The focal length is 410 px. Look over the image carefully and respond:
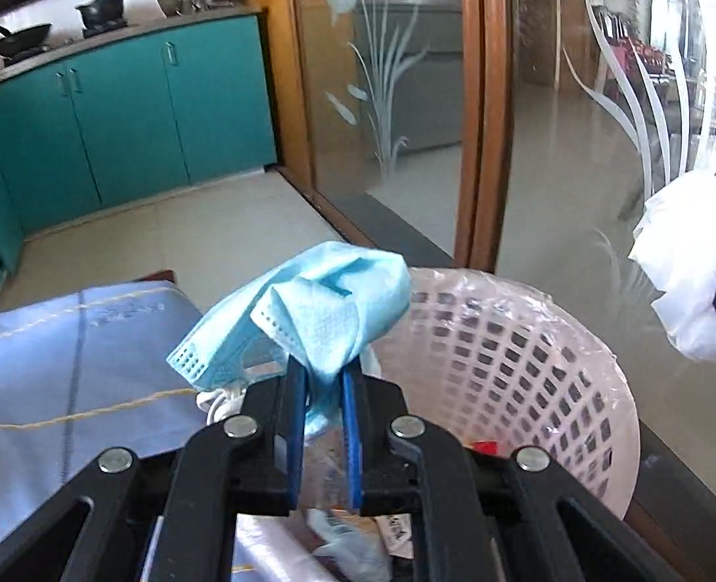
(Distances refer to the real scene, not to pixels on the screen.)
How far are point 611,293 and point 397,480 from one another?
54.5cm

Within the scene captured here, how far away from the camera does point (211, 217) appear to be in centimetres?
148.5

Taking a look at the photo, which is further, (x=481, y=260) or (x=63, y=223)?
(x=63, y=223)

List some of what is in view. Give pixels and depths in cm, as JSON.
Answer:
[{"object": "face mask", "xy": [317, 313], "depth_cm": 10.0}, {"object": "cloth-covered table", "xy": [29, 385], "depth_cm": 28.8}]

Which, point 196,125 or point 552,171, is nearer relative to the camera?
point 552,171

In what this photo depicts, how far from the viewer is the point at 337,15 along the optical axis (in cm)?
86.6

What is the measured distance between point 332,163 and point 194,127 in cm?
71.7

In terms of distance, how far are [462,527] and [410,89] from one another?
82.6 cm

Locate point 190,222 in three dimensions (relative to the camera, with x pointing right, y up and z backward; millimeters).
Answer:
(-650, 261, -1458)

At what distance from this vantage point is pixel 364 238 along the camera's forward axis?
1.20m

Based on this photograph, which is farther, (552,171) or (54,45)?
(54,45)

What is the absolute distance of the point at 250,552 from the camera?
15.6 cm

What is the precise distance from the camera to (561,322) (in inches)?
11.07

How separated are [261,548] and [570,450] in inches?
9.09

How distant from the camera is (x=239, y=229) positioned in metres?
1.41

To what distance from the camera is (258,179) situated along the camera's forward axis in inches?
69.26

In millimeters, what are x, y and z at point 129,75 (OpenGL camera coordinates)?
(-909, 850, -1248)

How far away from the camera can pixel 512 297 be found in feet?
1.01
